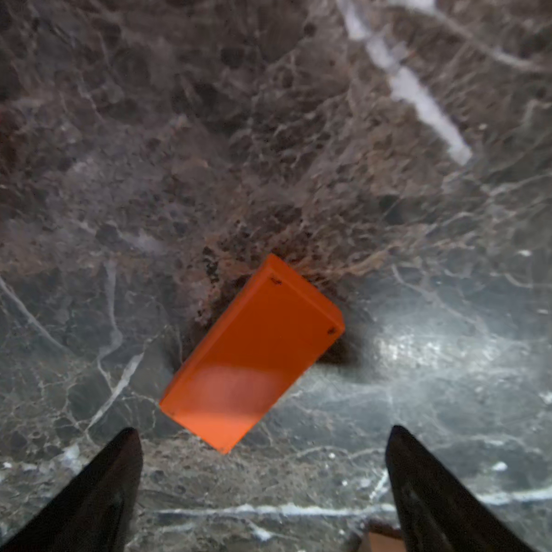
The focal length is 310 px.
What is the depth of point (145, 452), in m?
0.130
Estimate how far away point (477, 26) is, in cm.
7.9
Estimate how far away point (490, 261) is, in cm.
9.5
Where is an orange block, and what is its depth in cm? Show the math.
Location: (278, 326)
Endpoints: (212, 327), (287, 389)
Size in pixels = √((287 - 212)² + (389 - 327)²) = 97 px
True size ≈ 3.0 cm
Distance = focal length × true size / size in pixels = 310 × 3.0 / 97 = 9.6 cm
